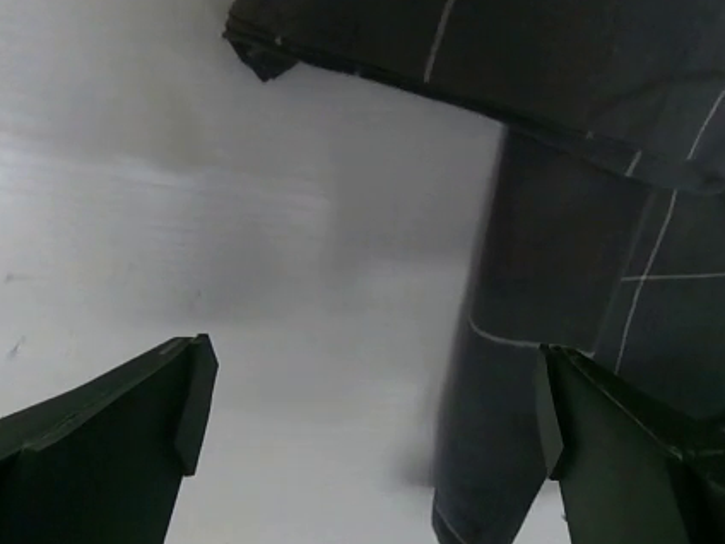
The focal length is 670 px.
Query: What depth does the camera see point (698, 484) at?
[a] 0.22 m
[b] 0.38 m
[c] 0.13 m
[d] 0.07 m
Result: d
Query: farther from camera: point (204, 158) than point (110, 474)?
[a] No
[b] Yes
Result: b
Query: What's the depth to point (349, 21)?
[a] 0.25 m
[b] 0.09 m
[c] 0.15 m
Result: c
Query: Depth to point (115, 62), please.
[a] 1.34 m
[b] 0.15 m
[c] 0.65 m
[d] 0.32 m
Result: b
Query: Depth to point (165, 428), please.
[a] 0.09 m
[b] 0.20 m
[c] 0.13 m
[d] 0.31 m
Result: c
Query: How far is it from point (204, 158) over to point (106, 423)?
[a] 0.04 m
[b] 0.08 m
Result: b
